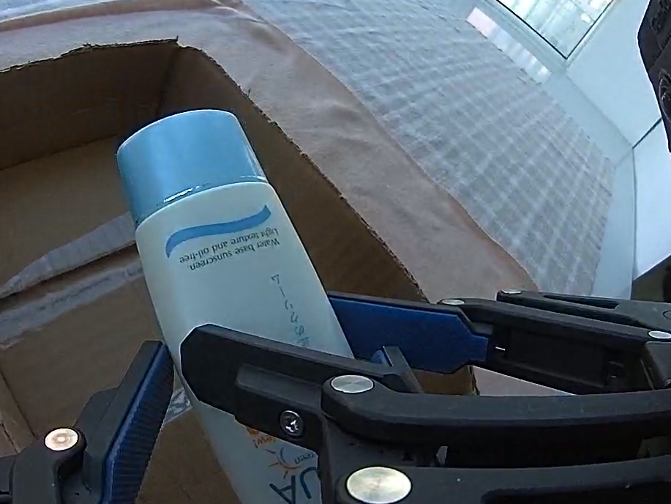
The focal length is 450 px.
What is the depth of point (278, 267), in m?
0.116
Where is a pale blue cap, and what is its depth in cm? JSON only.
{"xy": [186, 154], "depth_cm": 12.3}
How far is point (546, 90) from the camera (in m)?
0.804
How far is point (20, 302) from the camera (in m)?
0.182
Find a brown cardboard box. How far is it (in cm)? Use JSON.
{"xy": [19, 187], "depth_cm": 21.5}
